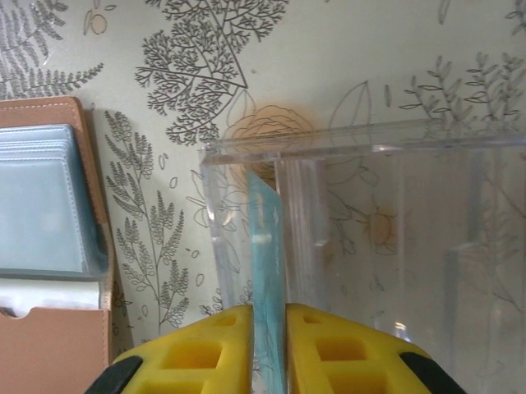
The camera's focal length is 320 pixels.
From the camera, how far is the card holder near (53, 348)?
157 mm

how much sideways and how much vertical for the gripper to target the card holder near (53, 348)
left 106 mm, down 63 mm

